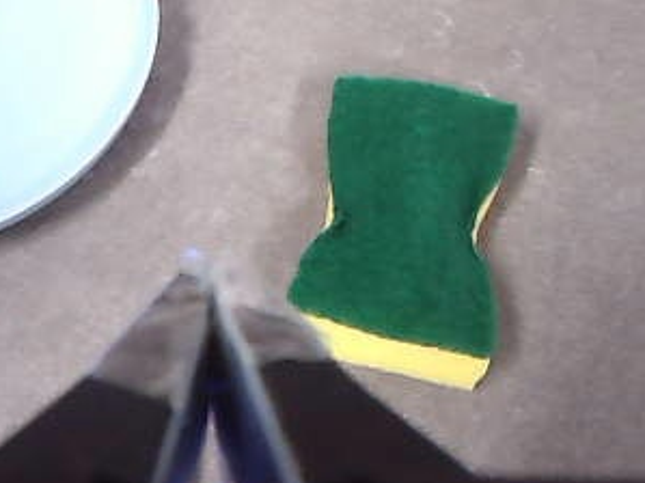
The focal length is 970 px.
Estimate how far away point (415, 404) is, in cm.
32.8
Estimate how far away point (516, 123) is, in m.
0.385
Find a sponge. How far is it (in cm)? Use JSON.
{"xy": [391, 285], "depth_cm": 31.7}
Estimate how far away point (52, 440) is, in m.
0.084
